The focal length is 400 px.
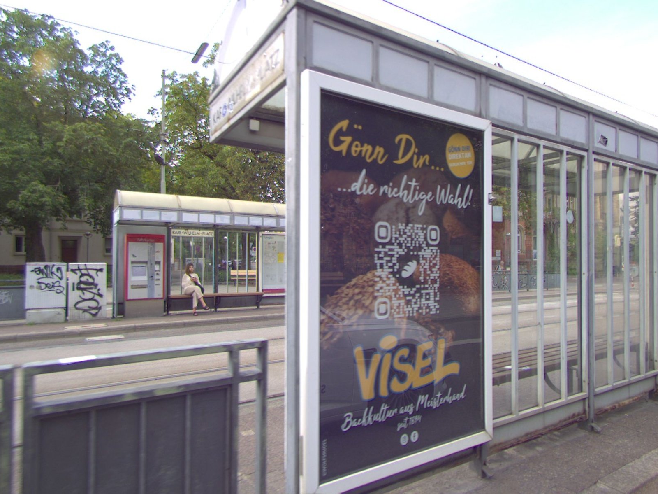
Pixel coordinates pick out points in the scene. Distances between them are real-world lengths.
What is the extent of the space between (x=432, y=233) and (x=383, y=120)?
0.67m

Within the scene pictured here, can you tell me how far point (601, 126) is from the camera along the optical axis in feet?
11.0

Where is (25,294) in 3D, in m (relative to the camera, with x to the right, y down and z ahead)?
(-6.66, 0.99, 8.66)

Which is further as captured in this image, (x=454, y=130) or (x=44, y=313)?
(x=44, y=313)

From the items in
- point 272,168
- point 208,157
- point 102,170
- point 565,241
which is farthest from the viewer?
point 208,157

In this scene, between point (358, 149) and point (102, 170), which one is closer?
point (358, 149)

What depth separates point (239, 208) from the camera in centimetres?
1034

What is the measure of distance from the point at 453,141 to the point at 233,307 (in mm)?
8876

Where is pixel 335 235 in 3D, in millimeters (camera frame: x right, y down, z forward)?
(28, -51, 1917)

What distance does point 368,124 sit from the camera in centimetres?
202

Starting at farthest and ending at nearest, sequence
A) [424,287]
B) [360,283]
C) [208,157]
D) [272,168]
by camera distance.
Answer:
[208,157] → [424,287] → [360,283] → [272,168]

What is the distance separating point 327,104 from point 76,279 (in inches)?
373

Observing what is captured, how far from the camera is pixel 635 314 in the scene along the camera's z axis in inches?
147

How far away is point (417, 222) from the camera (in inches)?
88.8

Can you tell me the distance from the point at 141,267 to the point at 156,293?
2.35 feet

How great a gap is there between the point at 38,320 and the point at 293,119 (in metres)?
8.92

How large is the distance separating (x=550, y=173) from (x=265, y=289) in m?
9.86

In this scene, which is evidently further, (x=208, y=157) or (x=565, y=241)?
(x=208, y=157)

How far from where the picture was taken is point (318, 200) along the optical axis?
185 cm

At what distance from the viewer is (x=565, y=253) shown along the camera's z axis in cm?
311

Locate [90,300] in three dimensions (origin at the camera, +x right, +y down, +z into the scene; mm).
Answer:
(-5622, 1203, 9333)

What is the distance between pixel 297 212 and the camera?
5.95 feet

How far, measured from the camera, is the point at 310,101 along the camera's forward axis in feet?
5.91
